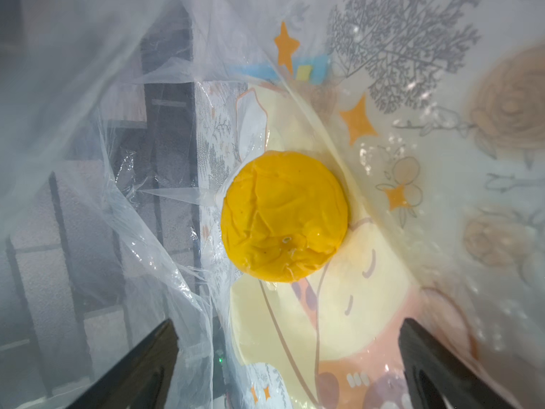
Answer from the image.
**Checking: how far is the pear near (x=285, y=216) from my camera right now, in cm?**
11.8 cm.

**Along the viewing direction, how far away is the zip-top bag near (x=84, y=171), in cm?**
51.1 cm.

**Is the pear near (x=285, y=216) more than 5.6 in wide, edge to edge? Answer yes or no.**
No.

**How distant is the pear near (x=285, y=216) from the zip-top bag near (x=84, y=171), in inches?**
22.8 in.

